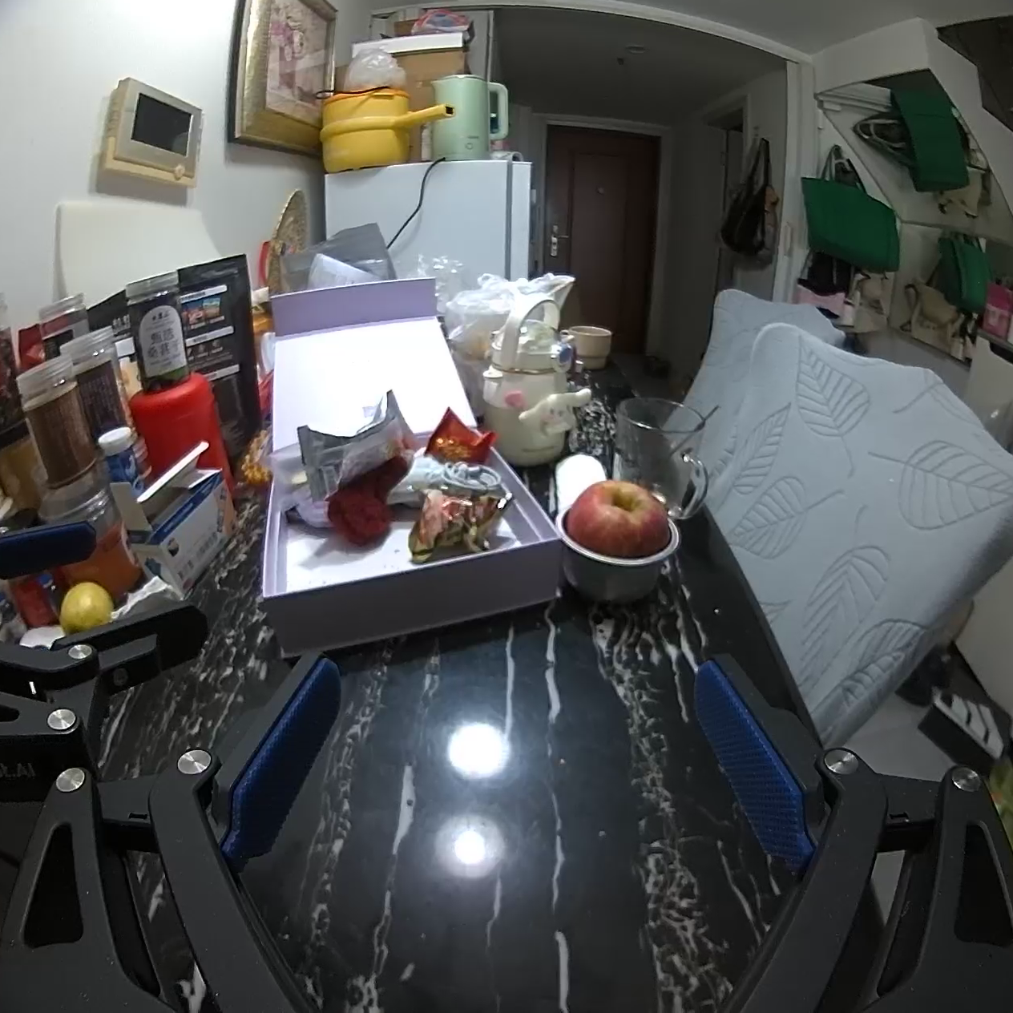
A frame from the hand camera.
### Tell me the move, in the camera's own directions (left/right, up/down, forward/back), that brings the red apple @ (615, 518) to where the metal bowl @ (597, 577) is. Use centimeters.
1.0 cm to the left; 4.3 cm down; 1.5 cm forward

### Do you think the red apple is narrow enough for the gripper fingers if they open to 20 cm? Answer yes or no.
Yes

